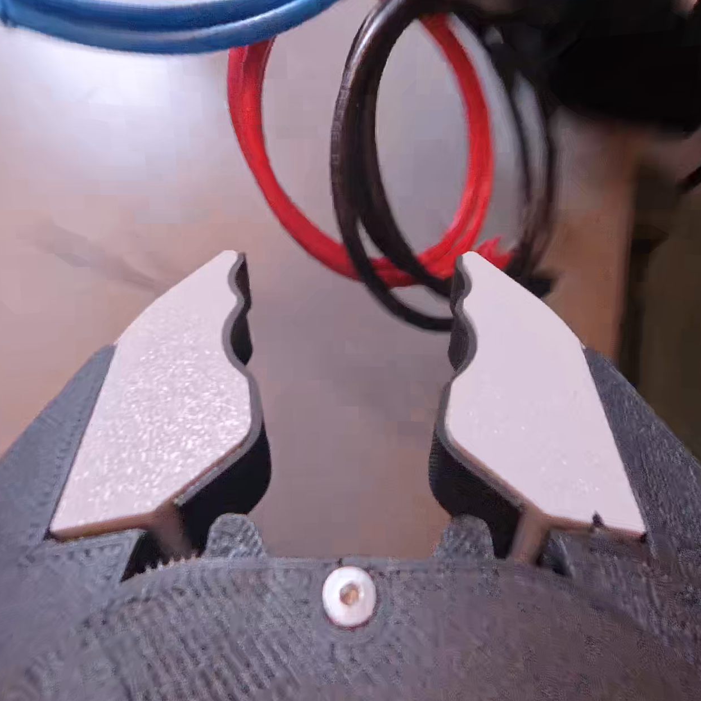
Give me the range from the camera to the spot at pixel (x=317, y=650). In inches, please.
In camera coordinates, the spot at pixel (x=317, y=650) has a depth of 2.0 inches.
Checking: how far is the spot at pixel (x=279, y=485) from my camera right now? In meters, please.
The range from the camera to the spot at pixel (x=279, y=485) is 0.185 meters.
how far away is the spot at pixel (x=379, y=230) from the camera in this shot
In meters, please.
The z-distance from the camera to the spot at pixel (x=379, y=230) is 0.136 meters.
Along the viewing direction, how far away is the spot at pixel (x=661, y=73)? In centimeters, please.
Along the camera's viewing axis, the spot at pixel (x=661, y=73) is 29.1 centimeters out.
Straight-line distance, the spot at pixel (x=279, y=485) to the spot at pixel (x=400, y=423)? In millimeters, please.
Between the spot at pixel (x=279, y=485) and the spot at pixel (x=400, y=423), the distance is 57 millimeters.
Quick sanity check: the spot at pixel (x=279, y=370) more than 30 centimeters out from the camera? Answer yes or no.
no
